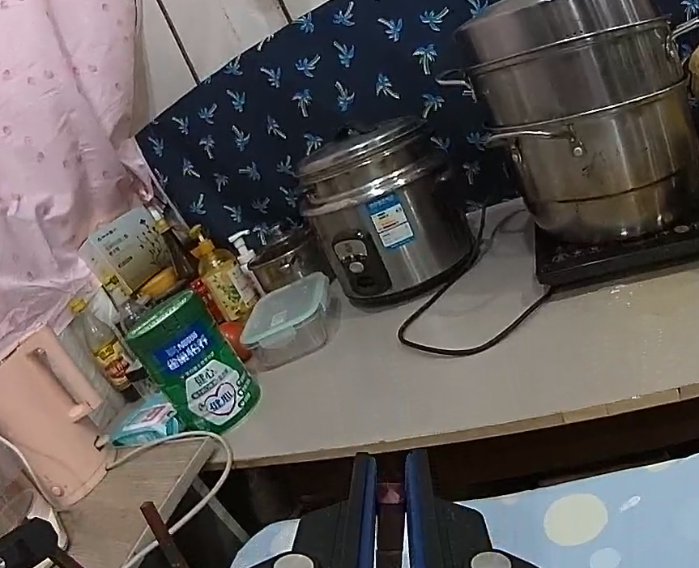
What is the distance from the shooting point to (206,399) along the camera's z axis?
2.178 feet

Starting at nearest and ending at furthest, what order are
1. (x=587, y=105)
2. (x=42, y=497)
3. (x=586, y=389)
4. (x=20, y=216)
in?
(x=586, y=389) < (x=587, y=105) < (x=42, y=497) < (x=20, y=216)

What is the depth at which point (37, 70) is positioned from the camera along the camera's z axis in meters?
0.86

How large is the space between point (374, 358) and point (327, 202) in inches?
9.84

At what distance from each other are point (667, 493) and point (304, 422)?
1.416ft

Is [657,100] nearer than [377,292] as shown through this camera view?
Yes

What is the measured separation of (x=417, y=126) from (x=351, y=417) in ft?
1.47

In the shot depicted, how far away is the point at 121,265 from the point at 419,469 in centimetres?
108.8

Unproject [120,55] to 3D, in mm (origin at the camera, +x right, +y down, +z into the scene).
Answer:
(-566, -571, 1051)

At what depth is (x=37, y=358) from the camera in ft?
2.09

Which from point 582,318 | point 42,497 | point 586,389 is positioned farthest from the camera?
point 42,497

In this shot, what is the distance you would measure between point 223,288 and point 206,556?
0.52 meters

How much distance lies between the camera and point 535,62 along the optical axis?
495mm

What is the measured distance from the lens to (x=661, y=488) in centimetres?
32.5

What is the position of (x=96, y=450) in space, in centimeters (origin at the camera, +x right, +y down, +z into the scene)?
(-39.9, 24.4, 68.0)

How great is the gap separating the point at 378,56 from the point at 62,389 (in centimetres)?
79.3

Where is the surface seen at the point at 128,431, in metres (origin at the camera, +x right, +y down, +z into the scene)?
(-0.367, 0.230, 0.740)

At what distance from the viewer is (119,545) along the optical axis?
0.49 metres

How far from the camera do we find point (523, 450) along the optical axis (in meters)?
0.51

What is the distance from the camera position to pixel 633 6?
0.43 meters

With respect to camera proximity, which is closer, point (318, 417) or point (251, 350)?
point (318, 417)

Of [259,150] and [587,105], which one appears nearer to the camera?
[587,105]

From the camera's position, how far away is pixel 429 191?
0.75 m
